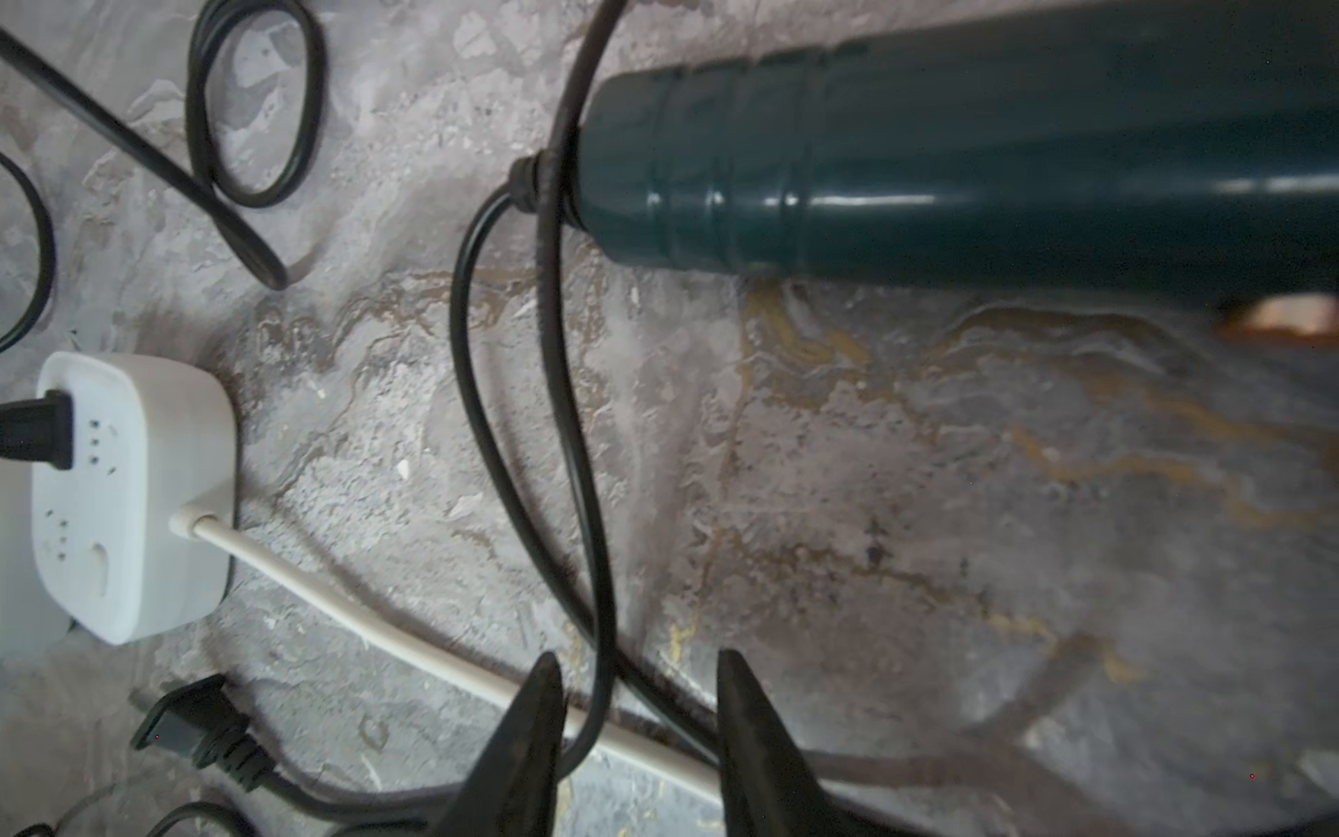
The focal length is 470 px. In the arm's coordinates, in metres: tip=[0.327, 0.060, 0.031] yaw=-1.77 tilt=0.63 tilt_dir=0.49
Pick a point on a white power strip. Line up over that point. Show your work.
White power strip: at (132, 579)
Going straight down, the gripper lands at: (681, 636)
Offset right in the image ≈ -0.196 m
Offset up in the image ≈ -0.007 m (measured in the arm's xy plane; from this camera angle, the point appears above the landing spot)
Image right, in the arm's axes = (cos(yaw), sin(yaw)) = (cos(-1.77), sin(-1.77)) = (-0.198, -0.980)
Image up, in the arm's axes = (-sin(yaw), cos(yaw)) = (0.980, -0.198)
Move = offset right * image right + offset up * image up = -0.196 * (-0.198, -0.980) + (-0.007) * (0.980, -0.198) = (0.032, 0.193) m
Goal = tip + move = (0.327, 0.060) + (0.032, 0.193) = (0.359, 0.253) m
Length of the move = sqrt(0.032^2 + 0.193^2) = 0.196 m
Lined up to begin with (within 0.02 m)? 0.196 >= 0.02, so no
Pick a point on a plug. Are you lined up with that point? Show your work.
Plug: at (192, 725)
Going straight down, the gripper lands at: (681, 636)
Offset right in the image ≈ -0.191 m
Offset up in the image ≈ -0.062 m
Image right, in the arm's axes = (cos(yaw), sin(yaw)) = (cos(-1.77), sin(-1.77)) = (-0.198, -0.980)
Image up, in the arm's axes = (-sin(yaw), cos(yaw)) = (0.980, -0.198)
Move = offset right * image right + offset up * image up = -0.191 * (-0.198, -0.980) + (-0.062) * (0.980, -0.198) = (-0.023, 0.199) m
Goal = tip + move = (0.327, 0.060) + (-0.023, 0.199) = (0.304, 0.259) m
Length of the move = sqrt((-0.023)^2 + 0.199^2) = 0.200 m
Lined up (within 0.02 m)? 0.200 >= 0.02, so no
